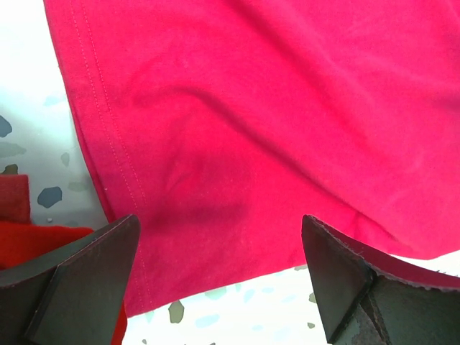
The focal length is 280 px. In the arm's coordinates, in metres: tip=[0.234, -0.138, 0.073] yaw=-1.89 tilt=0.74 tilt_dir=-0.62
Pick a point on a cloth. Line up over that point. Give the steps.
Cloth: pixel (233, 118)
Where the gripper would land: (200, 196)
Gap right in the picture ≈ 0.025 m
Gap up in the picture ≈ 0.057 m
Picture right, in the arm's axes = (cos(yaw), sin(yaw)) = (cos(-1.89), sin(-1.89)) = (-0.314, -0.949)
Picture up, in the arm's axes = (-sin(yaw), cos(yaw)) = (0.949, -0.314)
Move = gap right × picture right + gap up × picture up = 0.025 × (-0.314, -0.949) + 0.057 × (0.949, -0.314) = (0.046, -0.042) m
New position = tip + move = (0.234, -0.138) + (0.046, -0.042) = (0.280, -0.180) m
Length of the move = √(0.046² + (-0.042)²) = 0.062 m
Lined up before moving (within 0.02 m)? 0.062 ≥ 0.02, so no
